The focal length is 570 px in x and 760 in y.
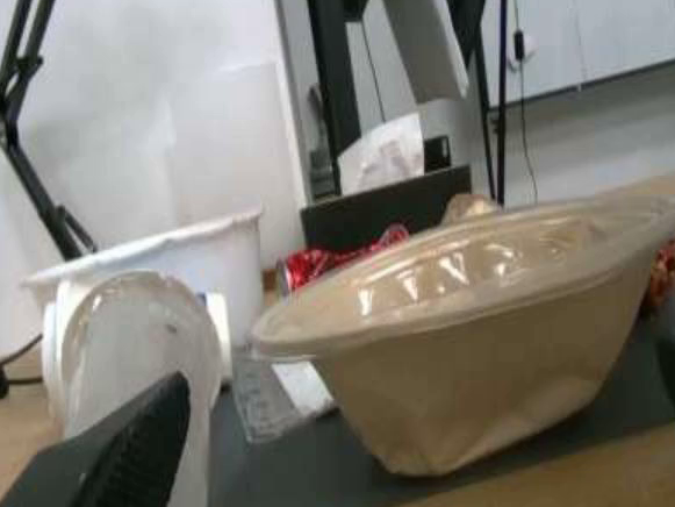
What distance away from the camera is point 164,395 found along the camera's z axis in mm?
109

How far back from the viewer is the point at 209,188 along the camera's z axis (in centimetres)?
81.0

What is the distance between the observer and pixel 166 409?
109mm

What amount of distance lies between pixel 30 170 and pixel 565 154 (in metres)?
2.792

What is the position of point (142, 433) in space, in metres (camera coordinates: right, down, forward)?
(-0.034, 0.024, 0.099)

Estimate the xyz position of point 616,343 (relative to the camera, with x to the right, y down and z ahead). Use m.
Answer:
(0.123, 0.030, 0.239)

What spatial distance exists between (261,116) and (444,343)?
624mm

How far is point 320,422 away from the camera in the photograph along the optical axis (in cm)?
33.0

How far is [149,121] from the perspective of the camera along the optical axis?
2.712 feet

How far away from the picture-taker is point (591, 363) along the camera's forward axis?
239 millimetres

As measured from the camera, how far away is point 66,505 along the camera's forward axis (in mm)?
80

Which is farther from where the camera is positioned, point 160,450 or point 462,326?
point 462,326

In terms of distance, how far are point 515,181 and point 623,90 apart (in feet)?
2.274

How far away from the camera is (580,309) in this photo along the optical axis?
0.714 ft

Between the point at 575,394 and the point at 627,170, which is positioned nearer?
the point at 575,394

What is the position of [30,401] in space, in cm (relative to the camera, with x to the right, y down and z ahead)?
(-30.2, 11.1, 56.9)

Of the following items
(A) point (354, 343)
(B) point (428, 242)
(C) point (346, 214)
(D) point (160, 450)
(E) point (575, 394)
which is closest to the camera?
(D) point (160, 450)

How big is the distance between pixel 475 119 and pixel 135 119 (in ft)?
7.581

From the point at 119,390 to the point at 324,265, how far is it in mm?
321

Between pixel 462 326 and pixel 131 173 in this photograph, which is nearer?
pixel 462 326

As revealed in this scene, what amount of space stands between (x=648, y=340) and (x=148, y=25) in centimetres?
72.0

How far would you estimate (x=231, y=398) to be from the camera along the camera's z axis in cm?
41.0

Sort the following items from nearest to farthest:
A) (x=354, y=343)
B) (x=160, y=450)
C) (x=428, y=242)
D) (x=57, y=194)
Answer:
1. (x=160, y=450)
2. (x=354, y=343)
3. (x=428, y=242)
4. (x=57, y=194)
